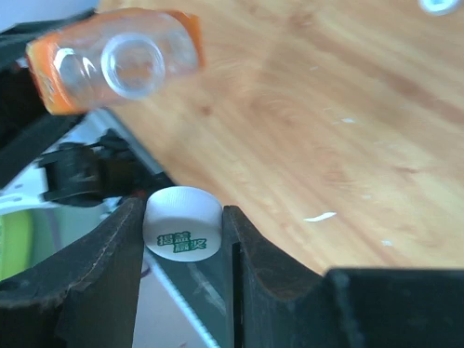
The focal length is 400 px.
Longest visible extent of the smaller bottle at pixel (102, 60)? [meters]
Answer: 0.102
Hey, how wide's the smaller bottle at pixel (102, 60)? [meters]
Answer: 0.052
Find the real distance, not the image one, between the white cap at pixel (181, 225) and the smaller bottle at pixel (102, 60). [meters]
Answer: 0.119
